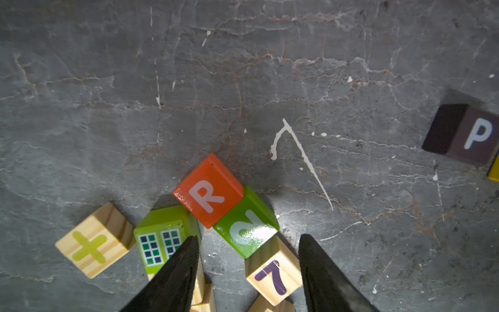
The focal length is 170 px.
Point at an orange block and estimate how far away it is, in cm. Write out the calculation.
Position in the image: (210, 191)
Edges: (191, 172), (228, 211)
Size in pixels = √((228 − 191)² + (211 − 172)²) = 54 px
Actual size ≈ 3.0 cm
Distance = focal length × actual size / size in pixels = 170 × 3.0 / 54 = 9.4 cm
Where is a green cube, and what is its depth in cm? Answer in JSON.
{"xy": [169, 224], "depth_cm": 9.6}
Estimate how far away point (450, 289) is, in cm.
14.3
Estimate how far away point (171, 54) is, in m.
0.10
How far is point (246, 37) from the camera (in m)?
0.10
